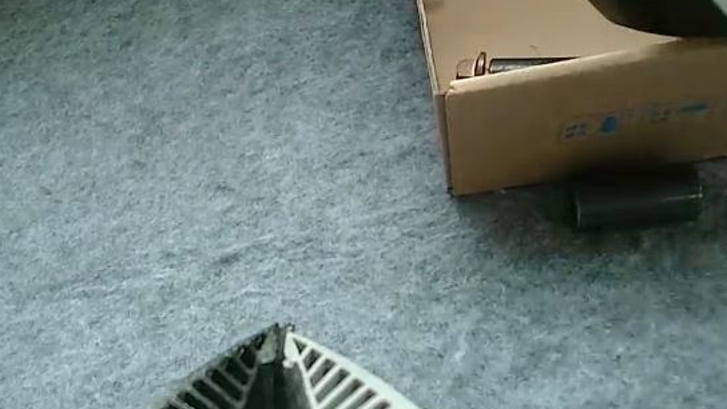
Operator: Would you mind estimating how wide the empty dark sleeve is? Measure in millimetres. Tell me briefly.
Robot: The empty dark sleeve: about 19 mm.
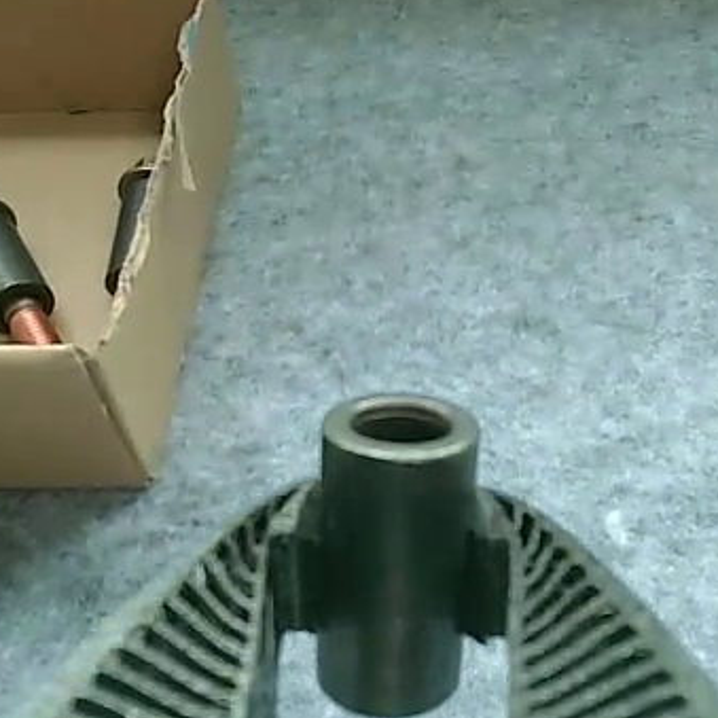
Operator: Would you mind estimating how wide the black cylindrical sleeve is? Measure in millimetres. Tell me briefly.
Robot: The black cylindrical sleeve: about 16 mm.
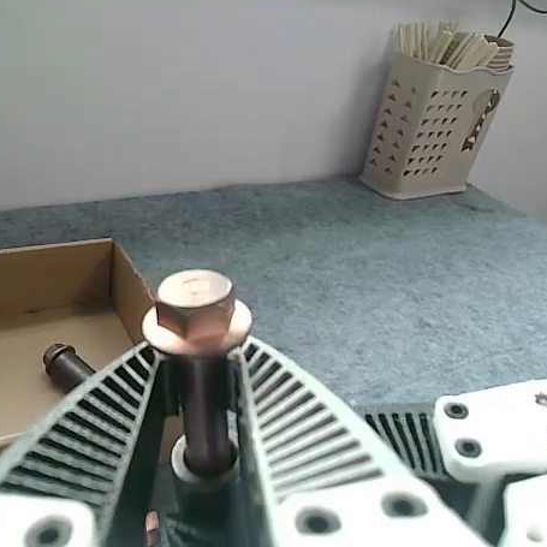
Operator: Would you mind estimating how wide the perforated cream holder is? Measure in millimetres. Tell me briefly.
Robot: The perforated cream holder: about 153 mm.
